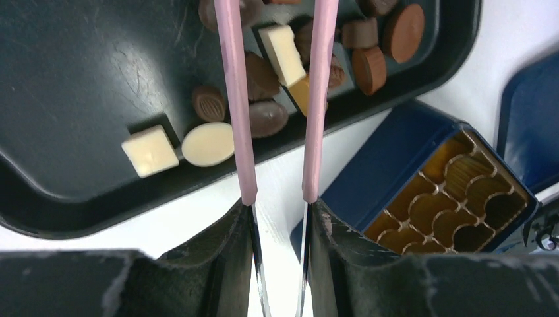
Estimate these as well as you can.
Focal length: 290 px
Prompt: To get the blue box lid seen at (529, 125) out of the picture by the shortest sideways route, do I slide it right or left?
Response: Right

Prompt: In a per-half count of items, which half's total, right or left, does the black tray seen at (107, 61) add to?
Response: Left

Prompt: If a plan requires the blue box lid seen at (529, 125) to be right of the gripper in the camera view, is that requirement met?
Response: Yes

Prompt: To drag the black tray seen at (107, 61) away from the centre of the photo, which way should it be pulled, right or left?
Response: Left

